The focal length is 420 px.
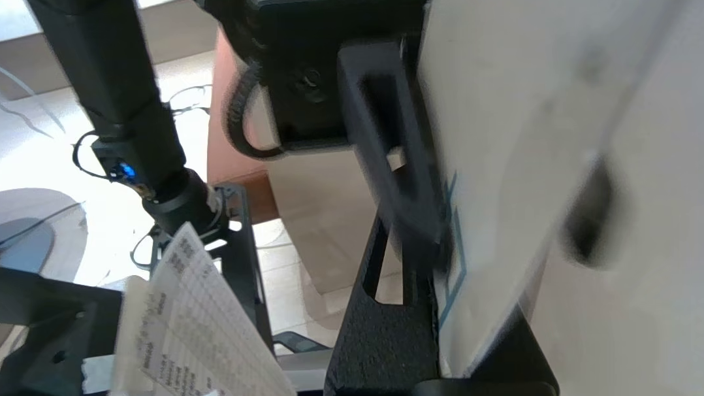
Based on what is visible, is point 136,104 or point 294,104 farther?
point 136,104

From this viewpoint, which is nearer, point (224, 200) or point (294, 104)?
point (294, 104)

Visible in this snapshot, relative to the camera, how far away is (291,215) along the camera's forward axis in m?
0.903

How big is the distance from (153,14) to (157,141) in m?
1.463

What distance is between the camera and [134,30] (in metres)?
0.386

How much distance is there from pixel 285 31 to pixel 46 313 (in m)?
0.249

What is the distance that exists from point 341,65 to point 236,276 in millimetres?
490

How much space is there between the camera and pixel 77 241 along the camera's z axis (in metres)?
1.337

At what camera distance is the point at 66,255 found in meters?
1.308

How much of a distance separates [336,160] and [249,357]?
0.462 metres

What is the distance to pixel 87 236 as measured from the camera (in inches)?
53.64

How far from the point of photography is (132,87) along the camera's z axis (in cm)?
41.5

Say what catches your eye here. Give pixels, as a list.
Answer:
- sign (515, 95)

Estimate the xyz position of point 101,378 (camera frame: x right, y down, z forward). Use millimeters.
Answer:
(-144, 104, 249)

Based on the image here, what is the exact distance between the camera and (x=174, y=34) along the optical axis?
5.639ft

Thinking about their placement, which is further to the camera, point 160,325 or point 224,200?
point 224,200

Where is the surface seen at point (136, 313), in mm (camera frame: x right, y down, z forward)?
(-144, 77, 289)

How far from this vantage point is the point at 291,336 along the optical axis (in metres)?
0.843
